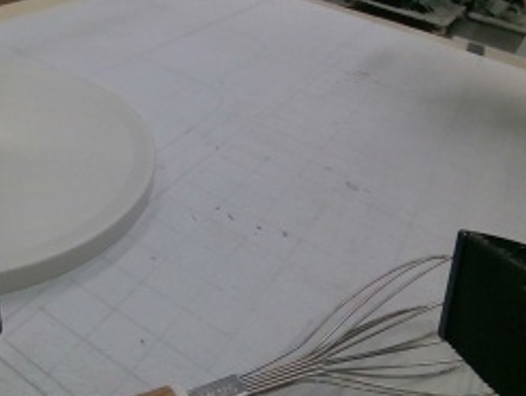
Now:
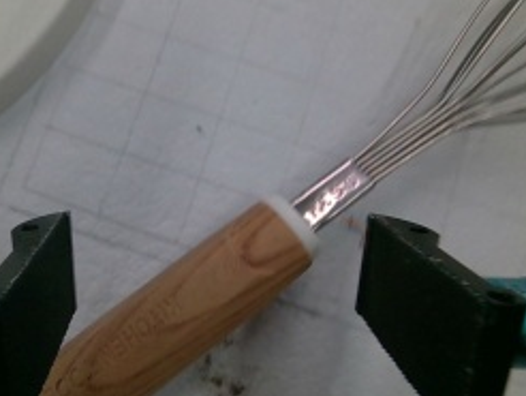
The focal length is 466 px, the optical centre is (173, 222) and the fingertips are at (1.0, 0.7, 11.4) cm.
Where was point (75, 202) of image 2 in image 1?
[35, 360]
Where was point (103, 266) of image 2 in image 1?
out of view
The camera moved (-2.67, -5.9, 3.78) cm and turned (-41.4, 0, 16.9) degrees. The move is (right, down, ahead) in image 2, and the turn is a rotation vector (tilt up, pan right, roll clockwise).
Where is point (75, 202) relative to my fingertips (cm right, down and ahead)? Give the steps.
Same point in image 1: (35, 360)
Lens distortion: small
With the camera's turn undone = (35, 360) rotated by (41.4, 0, -16.9) degrees = (27, 49)
Shift in y = 49 − 202 = -153 px
Pixels from centre = 49 − 222 = -173 px
Depth = (focal length × move down − pixels from centre × move ahead) / shift = (466 × (-5.9) − (-173) × 3.78) / (-153) = (-2749.4 − (-653.94)) / (-153) = -2095.46 / (-153) = 13.7 cm
Right of the camera = (x − centre x) × depth / focal length = (75 − 173) × 13.7 / 466 = -2.9 cm
Down from the camera = (y − centre y) × depth / focal length = (202 − 222) × 13.7 / 466 = -0.6 cm
Offset = (right, down, depth) − fingertips = (-2.9, -0.6, 13.7) − (1.0, 0.7, 11.4) = (-3.9, -1.3, 2.3) cm
Is that point where the fingertips would close? no
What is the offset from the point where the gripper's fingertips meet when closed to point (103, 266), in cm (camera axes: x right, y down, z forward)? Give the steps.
Same point in image 1: out of view, so can't triangulate
Estimated depth ≈ 13.4 cm
Right of the camera = (x − centre x) × depth / focal length = (103 − 173) × 13.4 / 466 = -2.0 cm
Down from the camera = (y − centre y) × depth / focal length = (266 − 222) × 13.4 / 466 = 1.3 cm
Offset = (right, down, depth) − fingertips = (-2.0, 1.3, 13.4) − (1.0, 0.7, 11.4) = (-3.0, 0.6, 2.0) cm
Is that point where the fingertips would close? no
